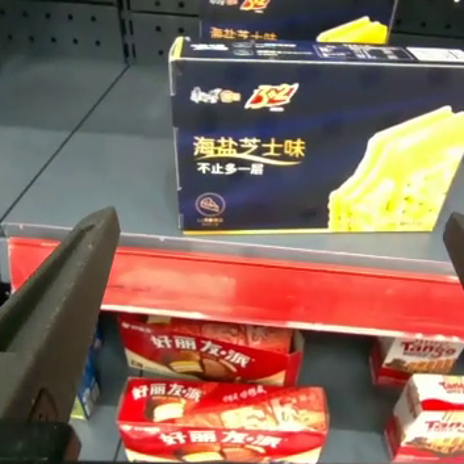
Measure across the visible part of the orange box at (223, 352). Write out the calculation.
True span ~ 22.0 cm
Endpoints: (122, 342), (300, 360)
Span in the image = sqrt((300 - 122)**2 + (360 - 342)**2) = 179 px
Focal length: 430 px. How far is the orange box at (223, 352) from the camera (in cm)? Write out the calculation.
Distance from the camera = focal length * true span / span in the image = 430 * 22.0 / 179 = 52.8 cm
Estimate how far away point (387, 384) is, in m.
0.558
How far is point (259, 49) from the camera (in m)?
0.200
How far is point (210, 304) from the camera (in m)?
0.244
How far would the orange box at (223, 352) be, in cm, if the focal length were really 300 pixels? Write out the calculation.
Distance from the camera = focal length * true span / span in the image = 300 * 22.0 / 179 = 36.9 cm
